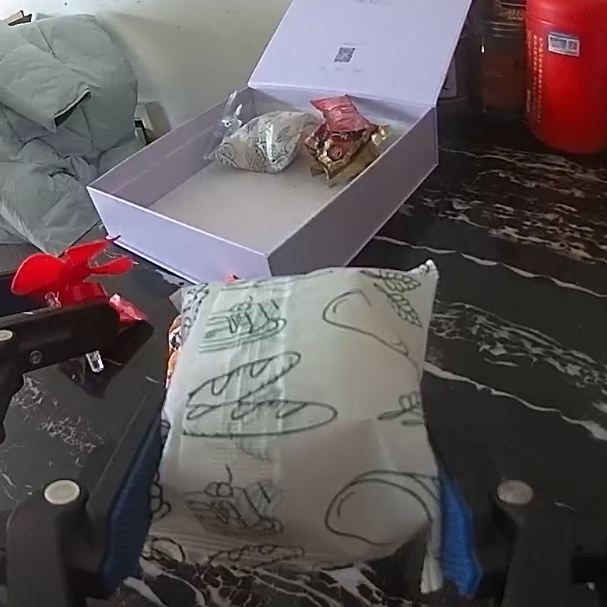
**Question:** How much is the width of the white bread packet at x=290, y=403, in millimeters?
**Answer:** 54mm

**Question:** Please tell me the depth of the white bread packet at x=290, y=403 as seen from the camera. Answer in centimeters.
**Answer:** 9.3cm

